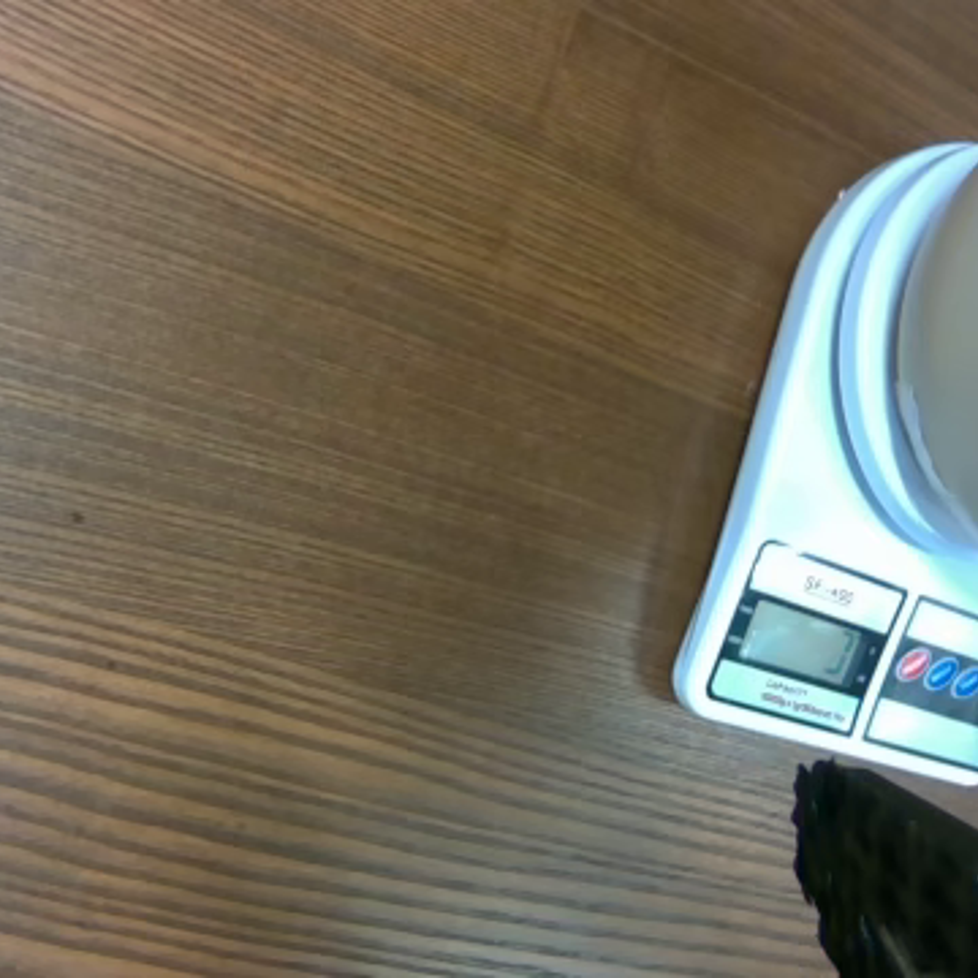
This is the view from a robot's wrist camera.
<question>Give the horizontal offset in the image from the fingertips to the display @ (810, 645). No need to be exact.</question>
<answer>Right by 135 mm</answer>
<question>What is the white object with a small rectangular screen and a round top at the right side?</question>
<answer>A digital kitchen scale</answer>
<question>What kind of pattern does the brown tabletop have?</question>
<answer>It has a streaky wood-grain pattern.</answer>
<question>How far does the hand need to go straight ahead to be even with the display @ (810, 645)? No need to be exact.</question>
<answer>171 mm</answer>
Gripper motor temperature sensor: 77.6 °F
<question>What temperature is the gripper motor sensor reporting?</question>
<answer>The gripper motor sensor is reporting 77.6 °F.</answer>
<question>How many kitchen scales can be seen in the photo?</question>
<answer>There is one kitchen scale.</answer>
